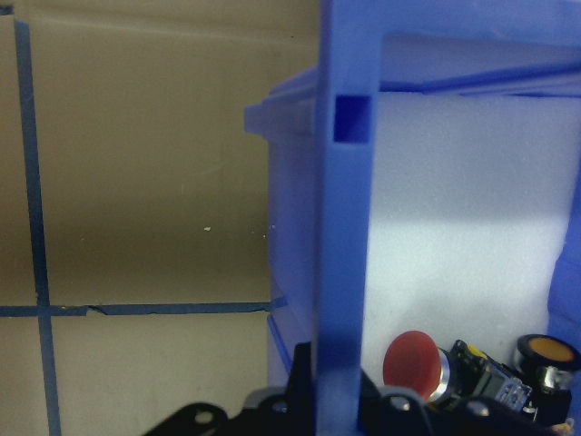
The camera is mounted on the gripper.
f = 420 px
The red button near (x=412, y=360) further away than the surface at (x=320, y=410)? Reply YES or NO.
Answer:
YES
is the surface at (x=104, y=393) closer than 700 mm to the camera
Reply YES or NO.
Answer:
YES
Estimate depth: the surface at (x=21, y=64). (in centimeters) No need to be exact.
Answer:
31 cm
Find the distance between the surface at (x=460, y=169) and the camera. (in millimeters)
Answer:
220 mm
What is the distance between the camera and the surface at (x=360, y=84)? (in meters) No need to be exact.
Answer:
0.09 m
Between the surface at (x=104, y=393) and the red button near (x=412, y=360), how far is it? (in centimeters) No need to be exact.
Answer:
30 cm
